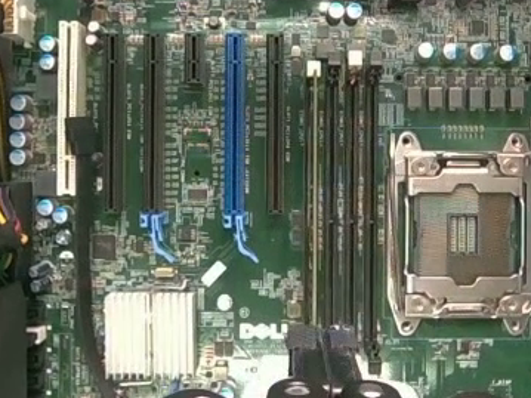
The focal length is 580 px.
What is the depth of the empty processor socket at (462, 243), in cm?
29.3
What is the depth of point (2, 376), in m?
0.250
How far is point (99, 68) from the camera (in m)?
0.300
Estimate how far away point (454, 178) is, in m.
0.294
